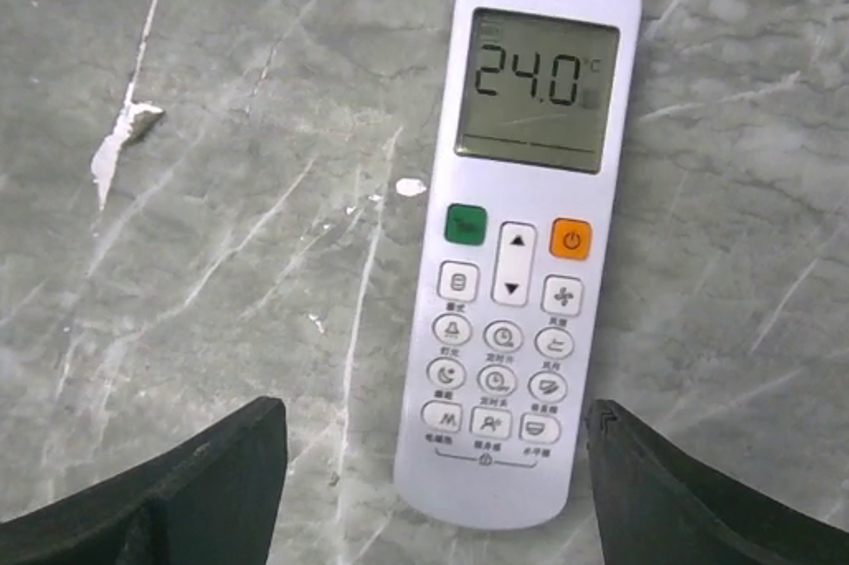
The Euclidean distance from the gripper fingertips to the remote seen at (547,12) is 10.1 cm.
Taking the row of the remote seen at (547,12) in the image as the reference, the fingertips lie below it.
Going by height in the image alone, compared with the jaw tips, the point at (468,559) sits lower.
